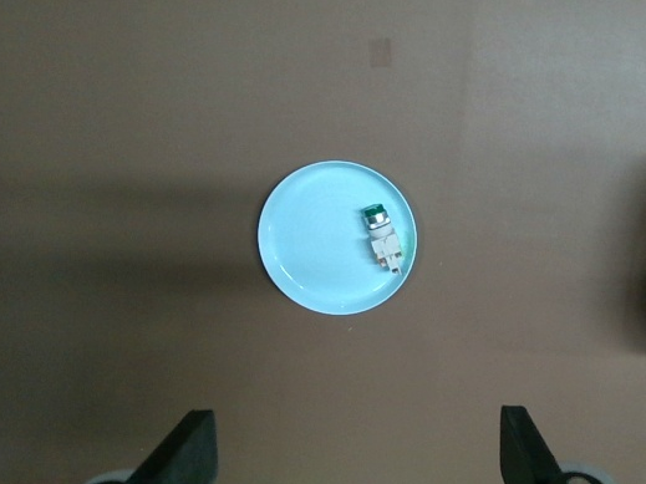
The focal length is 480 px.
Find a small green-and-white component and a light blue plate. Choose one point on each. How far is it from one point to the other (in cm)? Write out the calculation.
Small green-and-white component: pixel (385, 239), depth ≈ 54.5 cm
Light blue plate: pixel (305, 244), depth ≈ 57.6 cm
Offset in the image plane ≈ 9.5 cm
Depth offset = 57.6 − 54.5 = 3.1 cm
Total distance = √(offset in the image plane² + depth offset²) = √(9.5² + 3.1²) = 10.0 cm
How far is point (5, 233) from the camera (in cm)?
57.7
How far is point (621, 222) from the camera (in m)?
0.573
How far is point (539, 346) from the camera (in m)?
0.610
